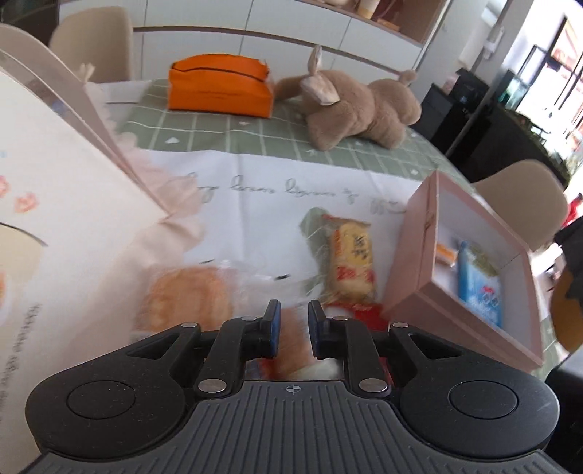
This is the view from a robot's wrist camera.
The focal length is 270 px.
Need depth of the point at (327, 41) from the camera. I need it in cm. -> That's 92.6 centimeters.
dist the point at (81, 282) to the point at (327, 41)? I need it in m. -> Roughly 1.211 meters in a straight line.
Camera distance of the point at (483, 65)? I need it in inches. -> 57.2 inches from the camera.
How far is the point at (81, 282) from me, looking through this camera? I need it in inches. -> 5.3 inches or so.
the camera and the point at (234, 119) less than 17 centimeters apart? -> no
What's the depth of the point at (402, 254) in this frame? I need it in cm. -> About 25.8 centimeters.
